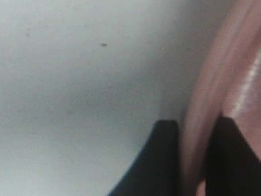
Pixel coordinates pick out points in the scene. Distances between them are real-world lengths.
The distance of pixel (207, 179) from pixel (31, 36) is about 2 inches.
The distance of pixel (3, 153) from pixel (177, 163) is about 2 inches.
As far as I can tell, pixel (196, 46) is 5 inches from the camera.
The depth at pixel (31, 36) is 4 inches.
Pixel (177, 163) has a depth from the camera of 4 inches.
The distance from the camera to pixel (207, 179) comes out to 4 inches.
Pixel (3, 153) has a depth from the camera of 5 inches.
